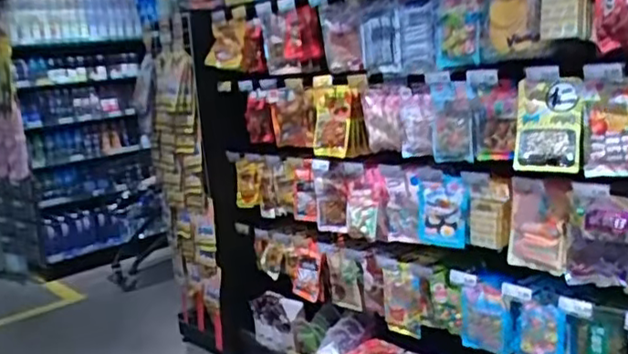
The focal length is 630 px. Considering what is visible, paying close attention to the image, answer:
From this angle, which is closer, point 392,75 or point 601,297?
point 601,297

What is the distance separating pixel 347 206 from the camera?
2.38m

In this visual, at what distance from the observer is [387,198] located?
2.31 metres

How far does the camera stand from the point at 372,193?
90.42 inches

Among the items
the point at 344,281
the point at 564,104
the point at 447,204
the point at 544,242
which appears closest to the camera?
the point at 564,104

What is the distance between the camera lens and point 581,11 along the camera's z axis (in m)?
1.57

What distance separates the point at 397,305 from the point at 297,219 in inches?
22.34

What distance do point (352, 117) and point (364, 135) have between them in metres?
0.08

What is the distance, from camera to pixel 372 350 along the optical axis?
8.288ft

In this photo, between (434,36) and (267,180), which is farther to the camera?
(267,180)

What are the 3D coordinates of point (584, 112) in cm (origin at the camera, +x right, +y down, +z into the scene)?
(69.7, -16.6, 163.4)

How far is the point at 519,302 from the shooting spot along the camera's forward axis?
196.3 centimetres

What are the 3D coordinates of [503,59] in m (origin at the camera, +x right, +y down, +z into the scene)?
(0.531, -0.329, 1.777)

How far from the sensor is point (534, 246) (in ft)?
6.12

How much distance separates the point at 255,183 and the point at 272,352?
2.531 feet

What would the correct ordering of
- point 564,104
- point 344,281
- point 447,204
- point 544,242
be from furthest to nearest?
point 344,281 > point 447,204 > point 544,242 > point 564,104

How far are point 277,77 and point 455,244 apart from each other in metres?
1.05

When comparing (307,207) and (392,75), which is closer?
(392,75)

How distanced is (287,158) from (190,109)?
18.66 inches

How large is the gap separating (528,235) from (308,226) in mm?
1004

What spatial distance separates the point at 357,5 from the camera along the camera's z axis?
2144 mm

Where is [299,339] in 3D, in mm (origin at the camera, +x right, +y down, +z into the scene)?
(-63, 723, 2815)

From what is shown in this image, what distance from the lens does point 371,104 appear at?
2236 millimetres
